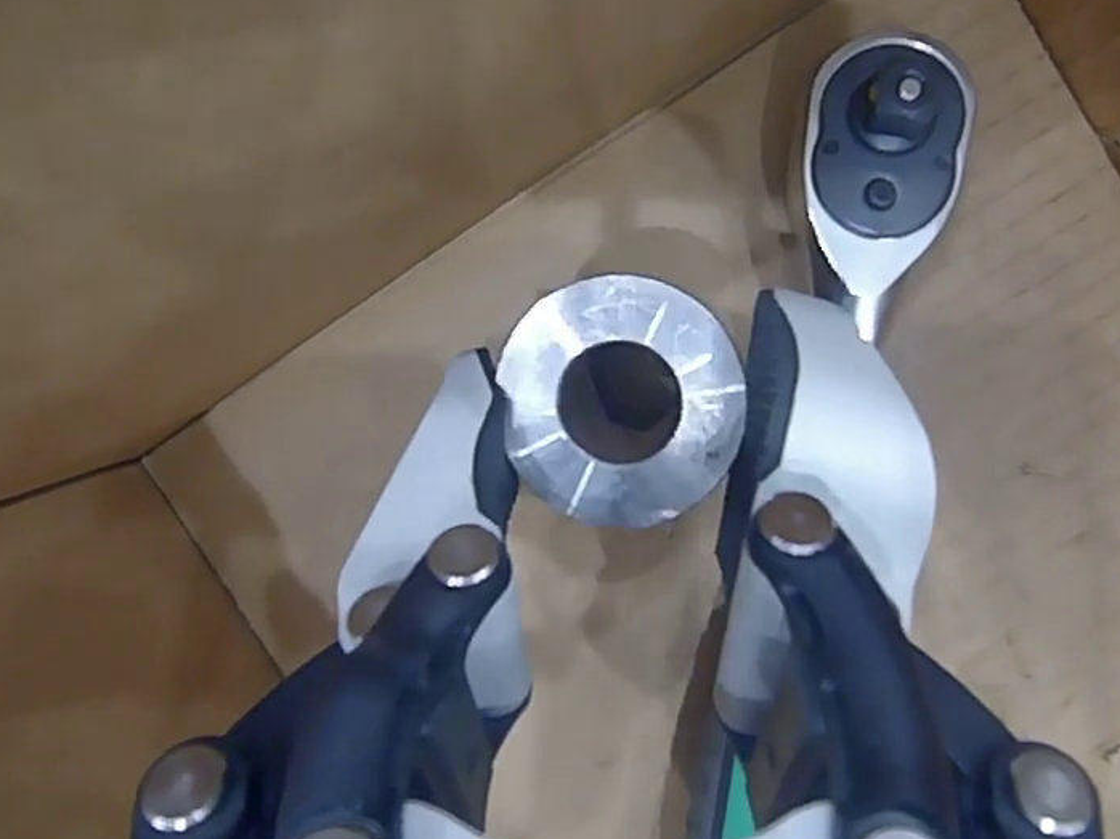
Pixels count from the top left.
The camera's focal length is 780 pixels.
- will need to grip the hollow metal cylinder seen at x=644, y=461, how wide is it
A) 6.6 centimetres
B) 3.4 centimetres
- B
